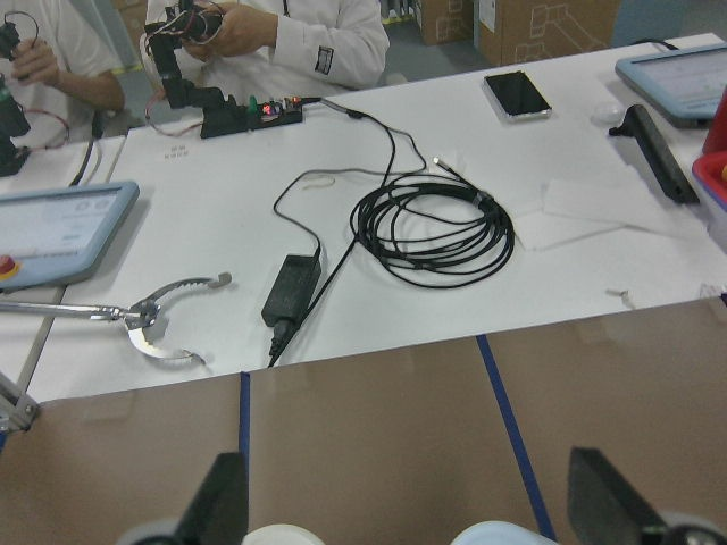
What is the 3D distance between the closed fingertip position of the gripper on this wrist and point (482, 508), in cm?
29.6

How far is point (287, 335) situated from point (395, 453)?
228mm

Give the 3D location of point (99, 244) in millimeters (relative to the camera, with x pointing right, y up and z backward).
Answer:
(-397, 37, -771)

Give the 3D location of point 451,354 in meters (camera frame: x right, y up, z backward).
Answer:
(0.080, -0.083, -0.512)

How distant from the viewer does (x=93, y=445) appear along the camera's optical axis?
49.3 cm

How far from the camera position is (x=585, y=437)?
0.442m

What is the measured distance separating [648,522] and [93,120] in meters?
1.582

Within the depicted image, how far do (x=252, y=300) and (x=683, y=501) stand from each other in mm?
513

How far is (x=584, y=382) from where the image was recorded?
1.563 ft

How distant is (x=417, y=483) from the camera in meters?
0.434

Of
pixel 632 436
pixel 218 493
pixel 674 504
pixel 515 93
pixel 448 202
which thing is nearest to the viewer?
pixel 218 493

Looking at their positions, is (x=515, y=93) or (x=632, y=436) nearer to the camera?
(x=632, y=436)

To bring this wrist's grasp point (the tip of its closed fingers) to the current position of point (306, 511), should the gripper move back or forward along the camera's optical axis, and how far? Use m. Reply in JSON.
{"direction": "forward", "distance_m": 0.268}

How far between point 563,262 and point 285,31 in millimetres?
799

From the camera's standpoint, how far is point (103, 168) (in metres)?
0.976

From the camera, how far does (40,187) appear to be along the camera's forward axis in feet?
3.106

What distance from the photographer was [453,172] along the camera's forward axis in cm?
81.2

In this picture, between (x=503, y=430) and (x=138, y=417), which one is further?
(x=138, y=417)

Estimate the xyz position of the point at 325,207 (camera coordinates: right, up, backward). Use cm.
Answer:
(-6.9, 9.7, -81.4)

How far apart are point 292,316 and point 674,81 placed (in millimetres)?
755

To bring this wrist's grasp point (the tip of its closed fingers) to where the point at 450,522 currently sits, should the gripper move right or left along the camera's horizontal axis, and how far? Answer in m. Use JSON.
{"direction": "right", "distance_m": 0.052}

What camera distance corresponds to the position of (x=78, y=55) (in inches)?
50.88

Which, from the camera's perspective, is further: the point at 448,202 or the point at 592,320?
the point at 448,202

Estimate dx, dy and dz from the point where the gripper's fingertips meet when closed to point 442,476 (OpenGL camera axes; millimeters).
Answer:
(49, -111, -275)

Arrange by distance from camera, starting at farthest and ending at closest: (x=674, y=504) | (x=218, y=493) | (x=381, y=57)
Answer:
(x=381, y=57) > (x=674, y=504) > (x=218, y=493)

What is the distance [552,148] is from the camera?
845mm

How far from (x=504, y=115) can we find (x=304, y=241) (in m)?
0.430
